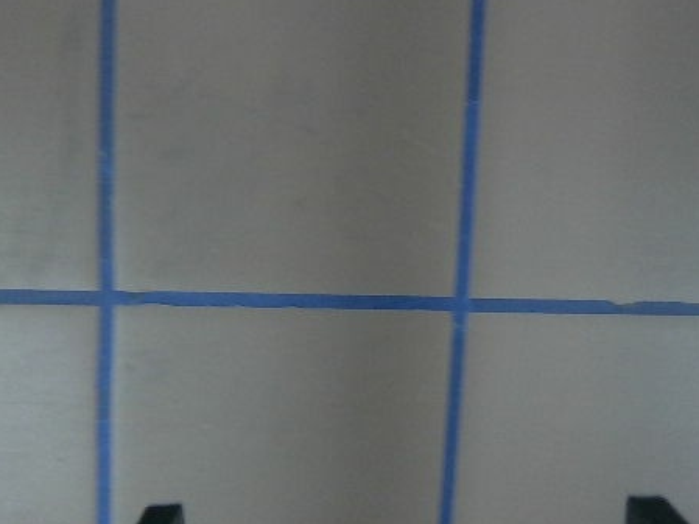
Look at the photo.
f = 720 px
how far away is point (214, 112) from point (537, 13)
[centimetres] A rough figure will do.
22 centimetres
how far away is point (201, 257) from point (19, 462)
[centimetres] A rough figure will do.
19 centimetres
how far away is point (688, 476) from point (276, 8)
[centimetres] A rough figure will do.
44 centimetres
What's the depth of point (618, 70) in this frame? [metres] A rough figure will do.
0.49 metres
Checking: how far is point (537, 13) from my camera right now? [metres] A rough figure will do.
0.48 metres
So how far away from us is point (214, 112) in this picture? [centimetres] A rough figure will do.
47 centimetres
